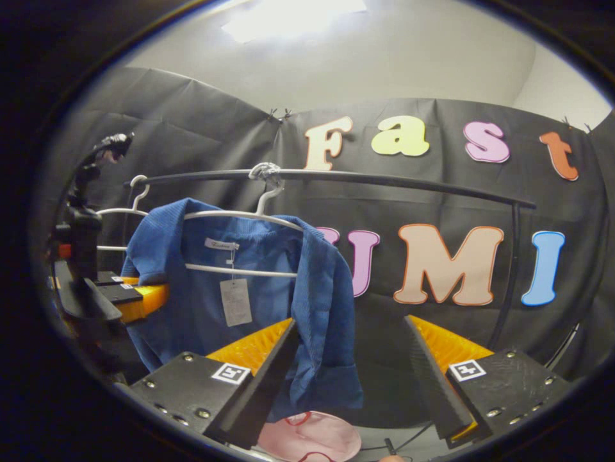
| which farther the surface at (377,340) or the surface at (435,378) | the surface at (377,340) |
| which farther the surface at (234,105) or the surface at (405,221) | the surface at (234,105) |
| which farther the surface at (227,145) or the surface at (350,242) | the surface at (227,145) |
